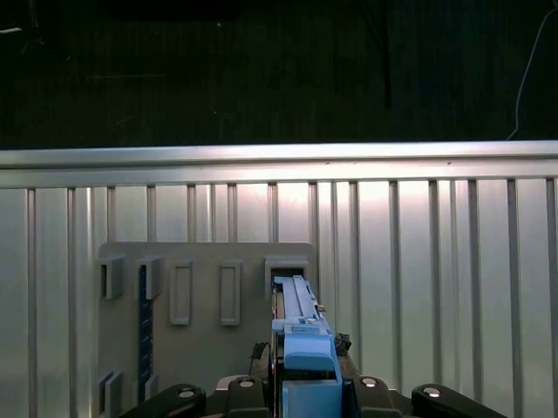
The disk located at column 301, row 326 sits 15.0 centimeters from the camera.
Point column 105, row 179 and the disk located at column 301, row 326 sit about 27.0 centimeters from each other.
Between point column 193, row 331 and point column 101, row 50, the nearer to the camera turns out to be point column 193, row 331.
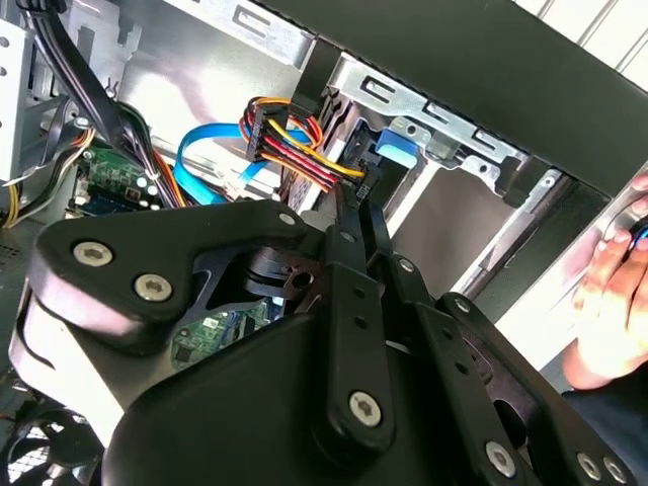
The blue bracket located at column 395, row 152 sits 15.7 centimeters from the camera.
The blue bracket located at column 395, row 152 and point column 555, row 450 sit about 10.9 centimeters from each other.
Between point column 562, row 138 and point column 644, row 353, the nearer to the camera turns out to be point column 562, row 138.
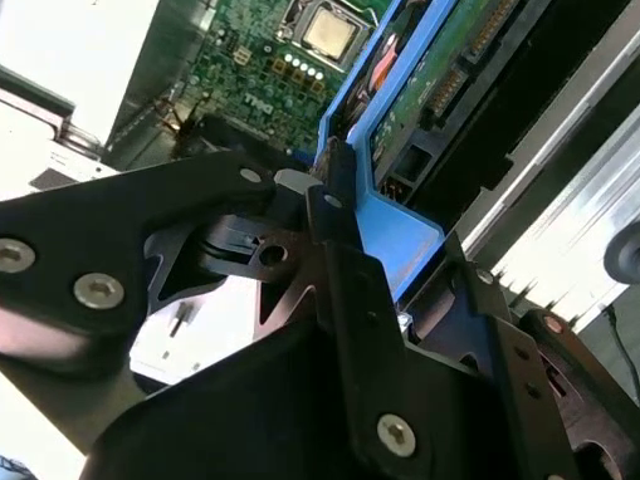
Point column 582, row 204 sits 49.5 centimeters from the camera.
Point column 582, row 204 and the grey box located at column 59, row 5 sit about 47.6 centimeters from each other.
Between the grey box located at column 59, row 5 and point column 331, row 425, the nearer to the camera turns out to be point column 331, row 425.
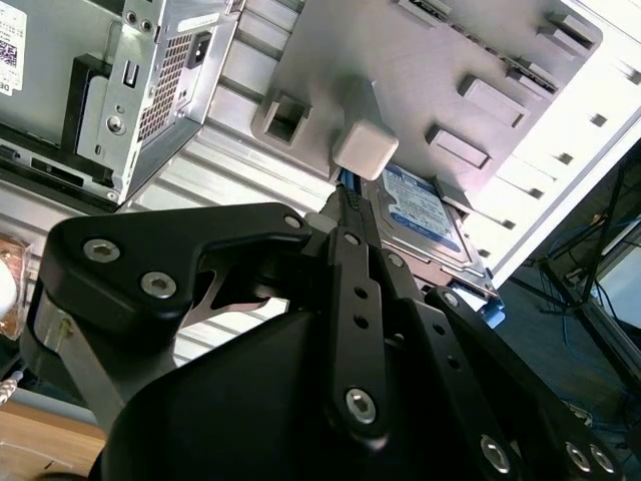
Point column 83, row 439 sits 85.0 centimeters from the camera.
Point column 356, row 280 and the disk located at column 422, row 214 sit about 20.4 centimeters from each other.
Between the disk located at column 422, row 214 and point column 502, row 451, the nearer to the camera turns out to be point column 502, row 451.
